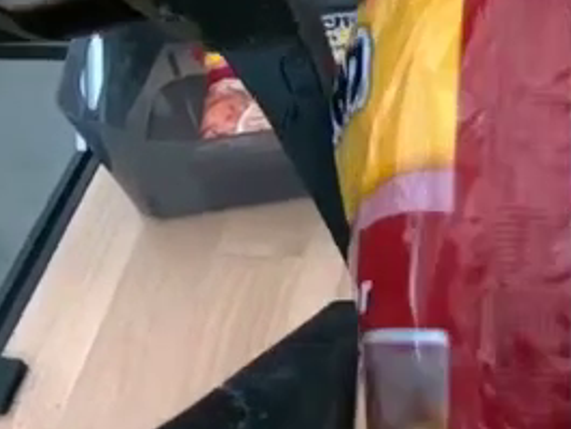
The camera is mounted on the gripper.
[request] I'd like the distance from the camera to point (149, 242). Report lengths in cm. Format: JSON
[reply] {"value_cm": 38.6}
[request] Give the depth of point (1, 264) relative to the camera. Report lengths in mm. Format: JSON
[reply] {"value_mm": 1572}
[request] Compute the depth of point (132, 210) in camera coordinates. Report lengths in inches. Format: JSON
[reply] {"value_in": 16.0}
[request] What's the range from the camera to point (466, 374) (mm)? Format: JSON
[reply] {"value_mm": 83}
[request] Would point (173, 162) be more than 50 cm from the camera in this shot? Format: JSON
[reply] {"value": false}
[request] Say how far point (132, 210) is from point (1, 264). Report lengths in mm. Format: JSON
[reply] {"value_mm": 1276}
